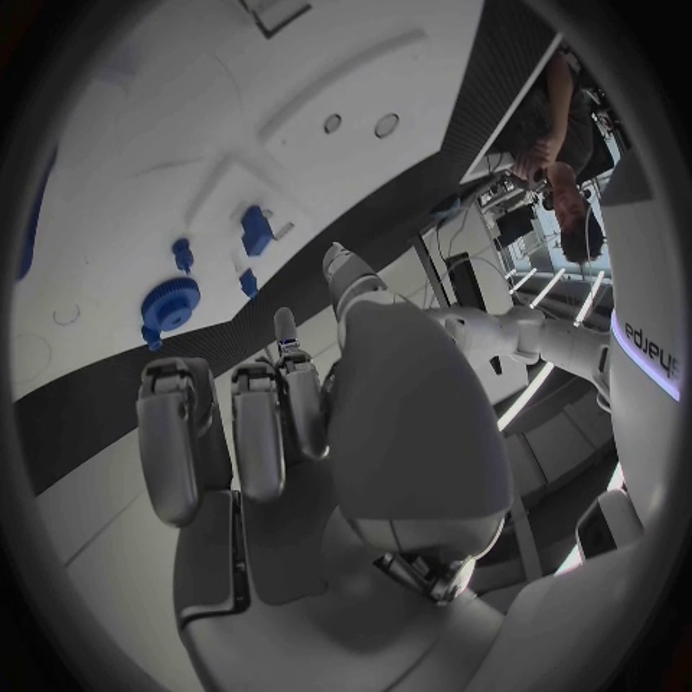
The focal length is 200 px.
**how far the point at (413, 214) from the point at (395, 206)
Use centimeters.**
around 14.4 cm

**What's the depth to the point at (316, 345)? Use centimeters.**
around 153.5 cm

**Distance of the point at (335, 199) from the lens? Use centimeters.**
around 19.1 cm

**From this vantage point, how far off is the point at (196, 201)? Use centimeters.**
around 9.2 cm

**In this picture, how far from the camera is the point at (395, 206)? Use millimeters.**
around 325 mm

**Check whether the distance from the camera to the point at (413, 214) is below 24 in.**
yes

